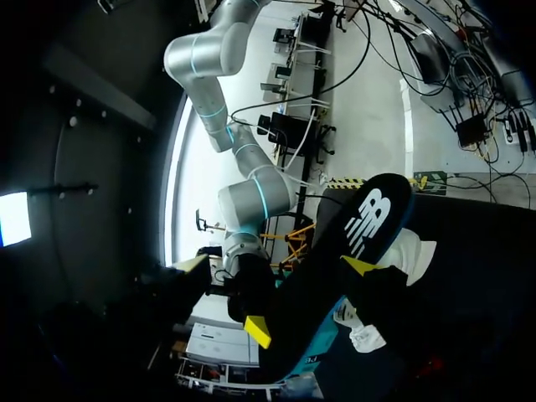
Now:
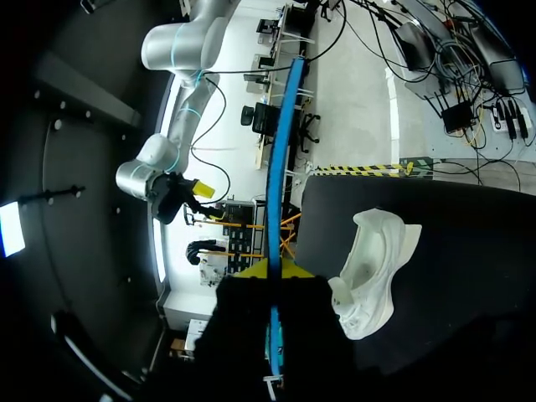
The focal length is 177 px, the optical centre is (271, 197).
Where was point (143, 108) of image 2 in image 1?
[159, 112]
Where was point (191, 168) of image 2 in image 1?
[206, 175]
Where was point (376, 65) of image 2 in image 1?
[391, 77]
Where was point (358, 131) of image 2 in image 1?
[373, 143]
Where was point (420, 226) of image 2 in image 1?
[435, 243]
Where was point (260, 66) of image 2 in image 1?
[277, 75]
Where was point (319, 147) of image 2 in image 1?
[334, 159]
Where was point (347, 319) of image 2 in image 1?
[358, 333]
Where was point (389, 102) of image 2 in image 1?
[403, 114]
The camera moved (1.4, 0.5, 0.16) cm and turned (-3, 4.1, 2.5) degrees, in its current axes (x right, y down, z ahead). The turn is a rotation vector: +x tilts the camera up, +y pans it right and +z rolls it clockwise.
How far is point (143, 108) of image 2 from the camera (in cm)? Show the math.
In image 1: (159, 112)
Lens distortion: too large to triangulate
Estimated depth: about 235.8 cm
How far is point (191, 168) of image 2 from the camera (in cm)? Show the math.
In image 1: (206, 175)
Lens distortion: too large to triangulate
Estimated depth: about 295.5 cm
